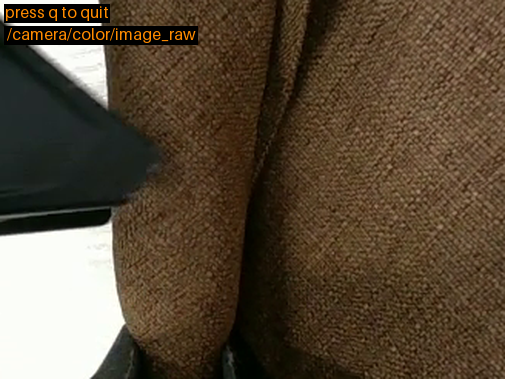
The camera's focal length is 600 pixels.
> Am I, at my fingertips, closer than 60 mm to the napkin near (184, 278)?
yep
